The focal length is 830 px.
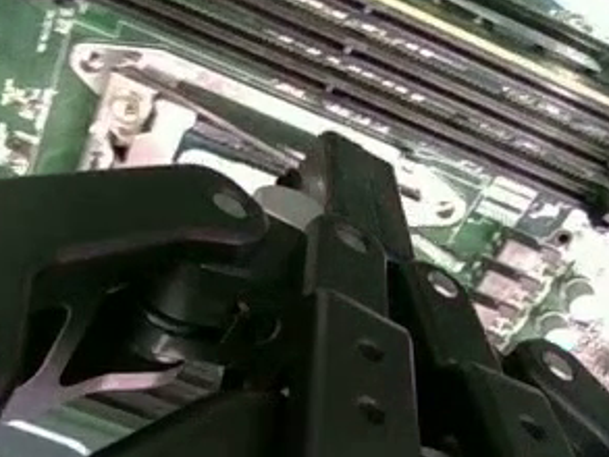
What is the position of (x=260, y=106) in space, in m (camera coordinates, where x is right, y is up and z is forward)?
(-0.011, 0.029, 0.198)

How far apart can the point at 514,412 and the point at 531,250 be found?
120 millimetres

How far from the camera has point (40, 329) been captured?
97 millimetres

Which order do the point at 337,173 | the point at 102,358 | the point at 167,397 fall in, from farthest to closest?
the point at 167,397, the point at 337,173, the point at 102,358

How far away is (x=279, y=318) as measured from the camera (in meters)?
0.110

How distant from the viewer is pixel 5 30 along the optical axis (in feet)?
0.635

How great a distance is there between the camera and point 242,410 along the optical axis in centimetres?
8.7

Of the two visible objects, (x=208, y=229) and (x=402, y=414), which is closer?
(x=402, y=414)

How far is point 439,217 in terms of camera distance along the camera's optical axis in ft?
0.699

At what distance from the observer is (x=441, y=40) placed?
0.610ft

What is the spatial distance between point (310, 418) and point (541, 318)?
16.3cm

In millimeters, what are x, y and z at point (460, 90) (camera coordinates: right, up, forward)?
(36, 32, 191)

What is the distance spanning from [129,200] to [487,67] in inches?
4.32

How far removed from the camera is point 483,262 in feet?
0.717

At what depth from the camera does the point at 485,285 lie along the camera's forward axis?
8.51 inches

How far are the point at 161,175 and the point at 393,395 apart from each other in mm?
46

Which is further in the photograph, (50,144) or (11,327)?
(50,144)

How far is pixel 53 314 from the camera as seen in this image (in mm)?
97

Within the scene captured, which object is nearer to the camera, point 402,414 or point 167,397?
point 402,414

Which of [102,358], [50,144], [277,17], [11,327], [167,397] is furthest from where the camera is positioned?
[167,397]

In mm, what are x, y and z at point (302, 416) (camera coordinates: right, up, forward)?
(0, -19, 81)

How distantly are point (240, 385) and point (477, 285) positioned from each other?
0.122 metres

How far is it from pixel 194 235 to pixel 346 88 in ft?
0.314
